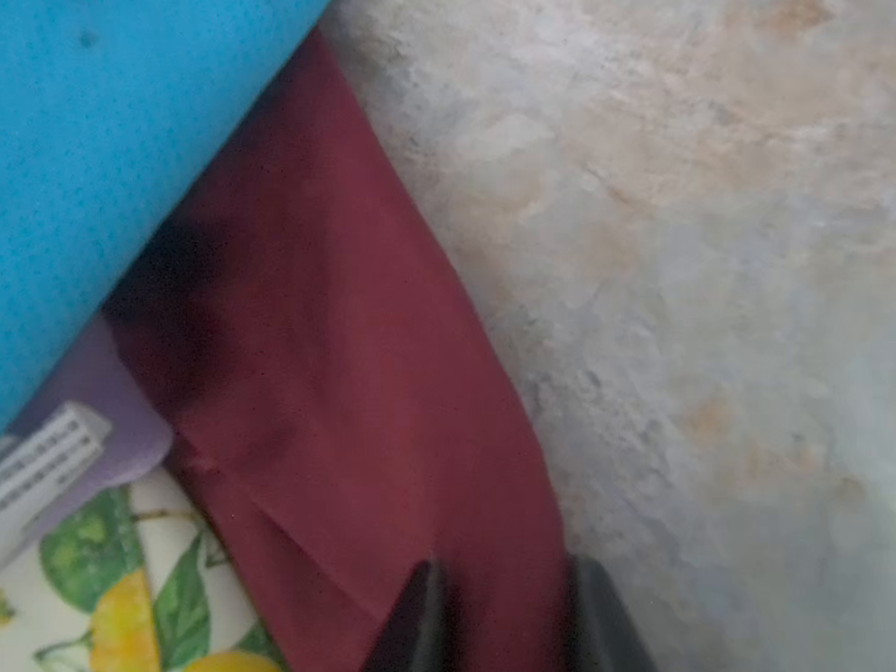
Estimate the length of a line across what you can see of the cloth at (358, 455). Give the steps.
Physical span ≈ 5.8 cm
Edge pixels: (217, 534), (505, 373)
Apparent span = √((505 − 217)² + (534 − 373)²) = 330 px
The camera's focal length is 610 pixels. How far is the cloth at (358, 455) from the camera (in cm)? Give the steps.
Depth = focal length × physical span / apparent span = 610 × 5.8 / 330 = 10.7 cm
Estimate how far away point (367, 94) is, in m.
0.111
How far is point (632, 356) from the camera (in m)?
0.097
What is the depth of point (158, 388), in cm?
10.6
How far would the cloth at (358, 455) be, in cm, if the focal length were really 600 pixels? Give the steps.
Depth = focal length × physical span / apparent span = 600 × 5.8 / 330 = 10.5 cm
